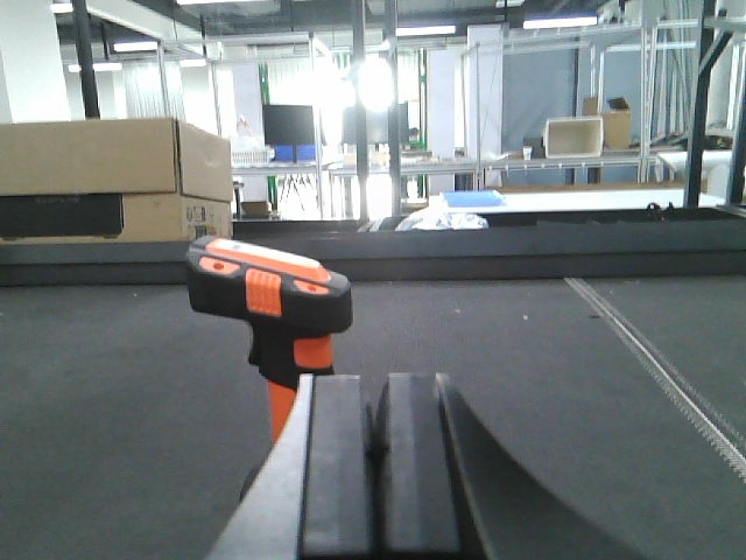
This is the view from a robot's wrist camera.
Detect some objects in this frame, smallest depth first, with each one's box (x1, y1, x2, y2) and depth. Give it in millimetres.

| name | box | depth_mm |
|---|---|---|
| orange and black handheld scanner | [186, 236, 352, 440] | 339 |
| brown cardboard box | [0, 118, 233, 202] | 1025 |
| brown cardboard box | [0, 194, 232, 245] | 1052 |

